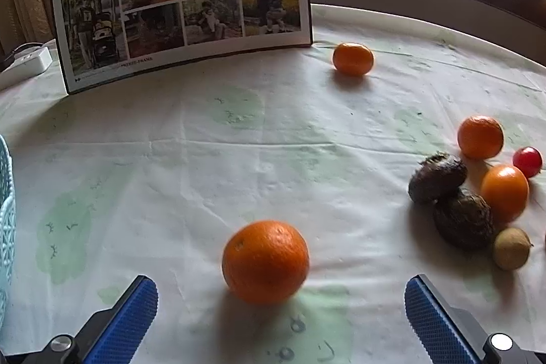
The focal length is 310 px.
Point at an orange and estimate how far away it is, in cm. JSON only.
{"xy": [266, 258], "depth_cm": 12.2}
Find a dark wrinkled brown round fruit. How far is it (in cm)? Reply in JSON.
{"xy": [440, 175], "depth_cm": 15.8}
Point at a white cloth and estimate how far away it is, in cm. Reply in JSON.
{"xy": [142, 173], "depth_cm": 19.5}
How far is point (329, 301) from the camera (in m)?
0.141
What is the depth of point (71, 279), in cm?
14.0
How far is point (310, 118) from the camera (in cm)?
23.7
